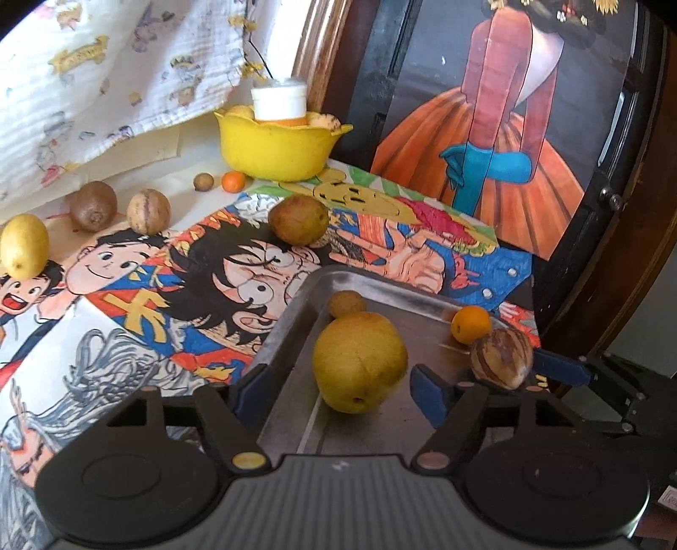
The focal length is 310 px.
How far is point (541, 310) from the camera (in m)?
0.903
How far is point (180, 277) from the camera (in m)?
0.236
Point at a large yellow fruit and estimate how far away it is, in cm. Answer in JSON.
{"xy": [360, 362], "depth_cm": 15.5}
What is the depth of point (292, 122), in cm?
40.3
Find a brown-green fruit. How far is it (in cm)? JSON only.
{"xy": [298, 220], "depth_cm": 29.1}
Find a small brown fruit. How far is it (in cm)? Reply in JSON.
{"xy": [347, 303], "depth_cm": 23.6}
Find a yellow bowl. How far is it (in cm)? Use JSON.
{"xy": [275, 148], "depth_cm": 39.1}
